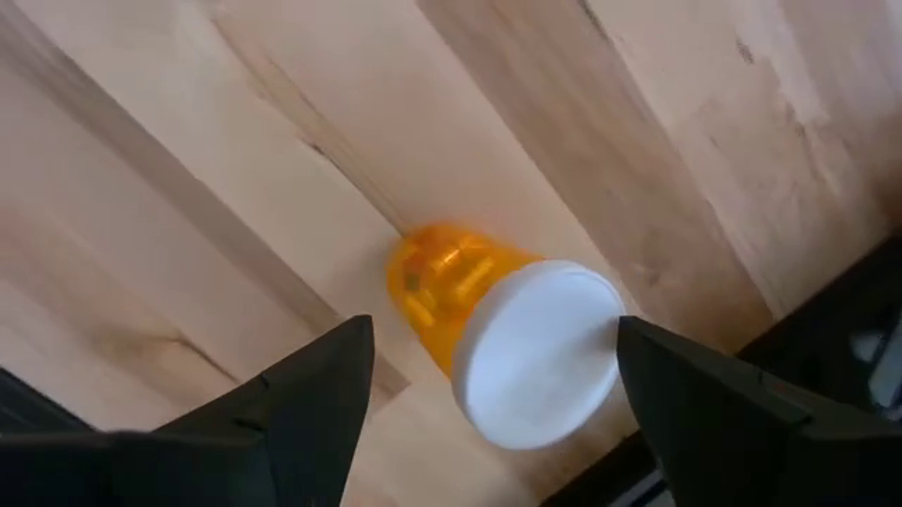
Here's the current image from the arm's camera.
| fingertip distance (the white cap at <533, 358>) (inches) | 0.4 |
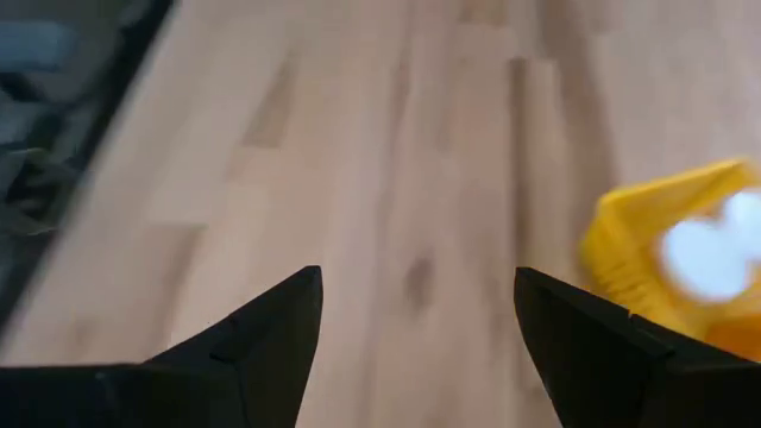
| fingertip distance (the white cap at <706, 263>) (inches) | 7.3 |
